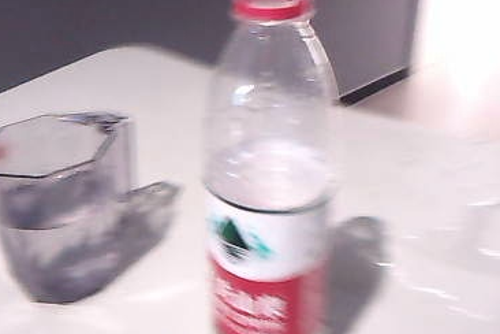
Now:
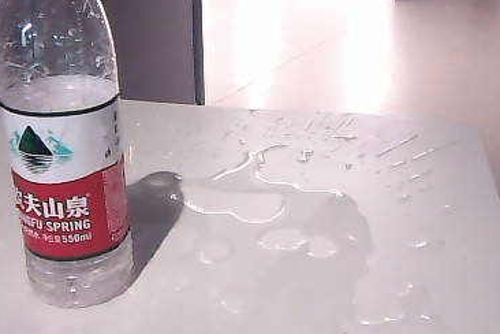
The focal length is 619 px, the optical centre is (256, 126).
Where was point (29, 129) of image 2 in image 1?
[229, 219]
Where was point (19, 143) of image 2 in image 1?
[218, 228]
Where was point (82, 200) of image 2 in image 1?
[275, 301]
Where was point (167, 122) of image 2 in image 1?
[379, 146]
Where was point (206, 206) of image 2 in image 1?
[415, 279]
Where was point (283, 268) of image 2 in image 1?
out of view
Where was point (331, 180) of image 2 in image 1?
out of view
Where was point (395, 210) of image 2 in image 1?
out of view
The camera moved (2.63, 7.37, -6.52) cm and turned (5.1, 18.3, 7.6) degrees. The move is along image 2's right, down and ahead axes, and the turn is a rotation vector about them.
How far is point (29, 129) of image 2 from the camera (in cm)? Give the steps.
In image 1: (229, 219)
Lens distortion: small
Corrected for the turn = (229, 219) rotated by (-5.1, -18.3, -7.6) degrees = (37, 302)
Disparity in y = 302 - 129 = 173 px
Pixels from centre = 302 - 126 = 176 px
Depth = (focal length * move down - pixels from centre * move ahead) / disparity = (619 * 7.37 - 176 * (-6.52)) / 173 = (4562.03 - (-1147.52)) / 173 = 5709.55 / 173 = 33.0 cm
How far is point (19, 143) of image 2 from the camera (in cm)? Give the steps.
In image 1: (218, 228)
Lens distortion: small
Corrected for the turn = (218, 228) rotated by (-5.1, -18.3, -7.6) degrees = (25, 314)
Disparity in y = 314 - 143 = 171 px
Pixels from centre = 314 - 126 = 188 px
Depth = (focal length * move down - pixels from centre * move ahead) / disparity = (619 * 7.37 - 188 * (-6.52)) / 171 = (4562.03 - (-1225.76)) / 171 = 5787.79 / 171 = 33.8 cm
